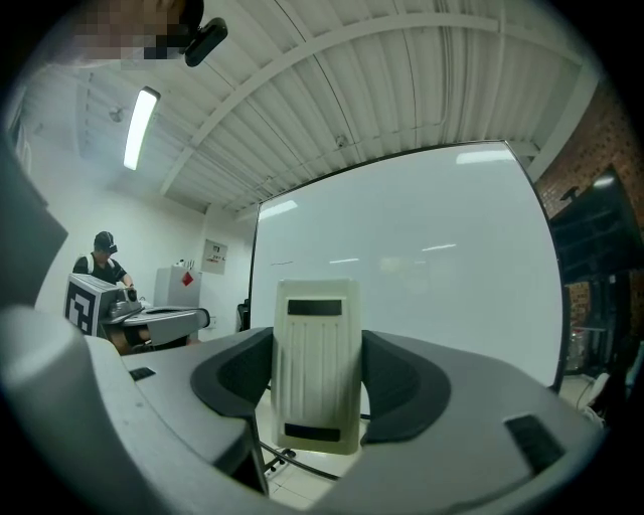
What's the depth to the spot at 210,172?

Around 1617 mm.

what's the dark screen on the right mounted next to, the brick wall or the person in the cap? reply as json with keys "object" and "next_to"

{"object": "dark screen", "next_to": "brick wall"}

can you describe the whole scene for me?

it's a fisheye view of an indoor room with a white ribbed ceiling and a big whiteboard across the middle. a gripper up front is holding a pale, ribbed rectangular object between its black fingers. off to the left, a person in dark clothes and headgear is near some grey equipment with a black and white square marker on it.

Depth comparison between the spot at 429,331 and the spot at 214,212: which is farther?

The spot at 214,212.

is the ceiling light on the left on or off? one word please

on

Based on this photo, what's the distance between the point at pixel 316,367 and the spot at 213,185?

Around 2686 mm.

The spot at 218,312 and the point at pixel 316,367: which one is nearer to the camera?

The point at pixel 316,367.

